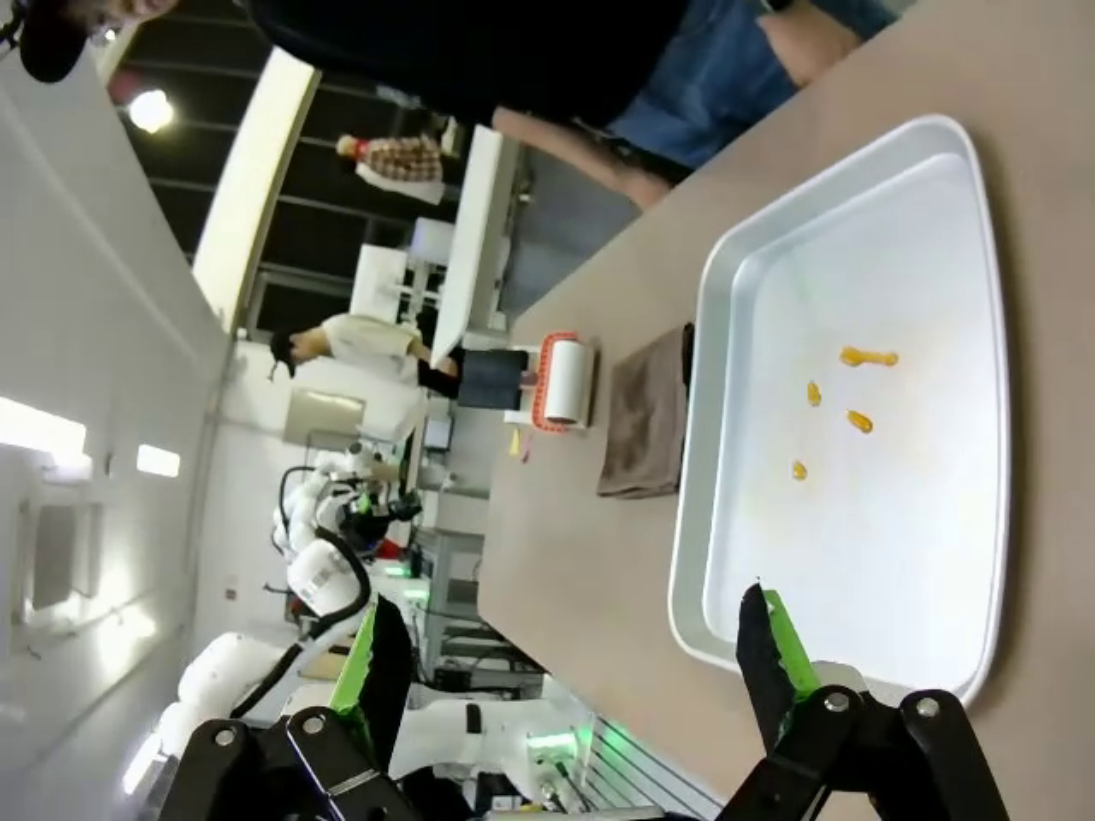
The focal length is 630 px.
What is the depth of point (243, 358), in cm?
554.1
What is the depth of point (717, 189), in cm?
59.3
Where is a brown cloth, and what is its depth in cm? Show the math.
Position in the image: (647, 406)
Edge pixels: (637, 498), (656, 341)
Size in pixels = √((656 − 637)² + (498 − 341)²) = 158 px
True size ≈ 16.8 cm
Depth = focal length × true size / size in pixels = 630 × 16.8 / 158 = 67.0 cm
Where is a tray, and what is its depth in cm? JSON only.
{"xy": [883, 548], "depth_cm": 33.4}
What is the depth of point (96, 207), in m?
2.326
